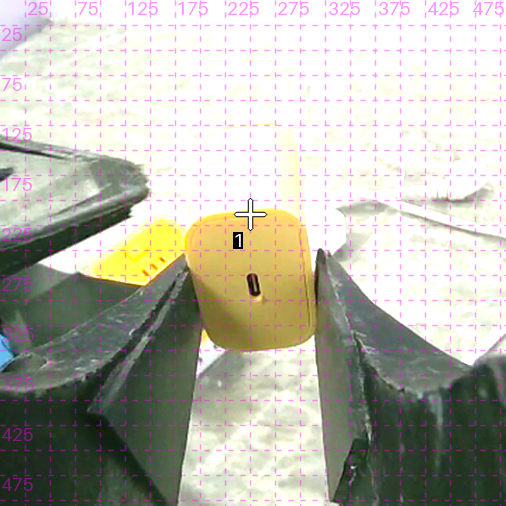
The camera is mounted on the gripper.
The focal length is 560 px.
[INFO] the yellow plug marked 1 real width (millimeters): 27
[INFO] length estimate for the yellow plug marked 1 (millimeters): 60
